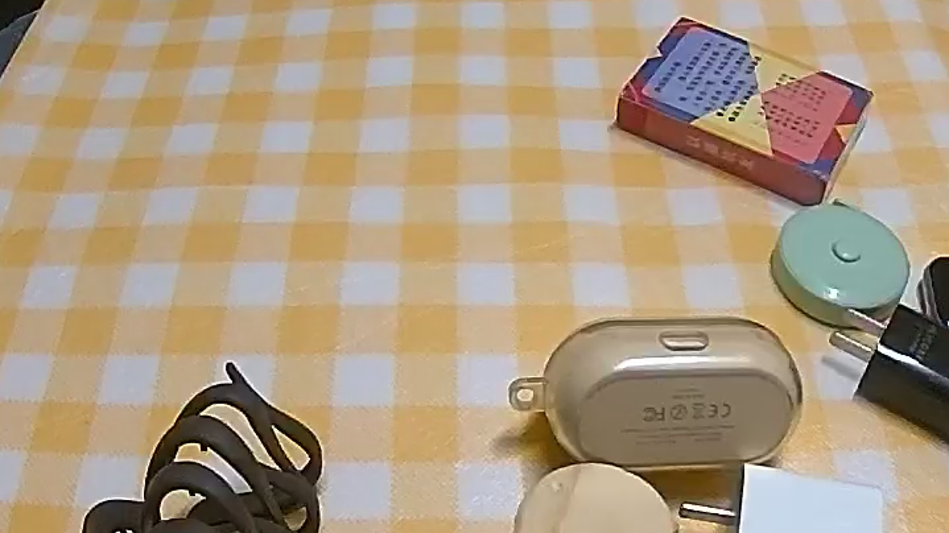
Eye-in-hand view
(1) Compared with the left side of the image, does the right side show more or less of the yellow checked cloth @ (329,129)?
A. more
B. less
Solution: B.
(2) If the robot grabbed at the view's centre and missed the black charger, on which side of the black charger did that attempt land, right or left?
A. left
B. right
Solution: A.
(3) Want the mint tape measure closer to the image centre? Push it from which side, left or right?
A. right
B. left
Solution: A.
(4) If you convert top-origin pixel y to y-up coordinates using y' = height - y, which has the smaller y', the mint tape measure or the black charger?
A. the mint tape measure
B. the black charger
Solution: B.
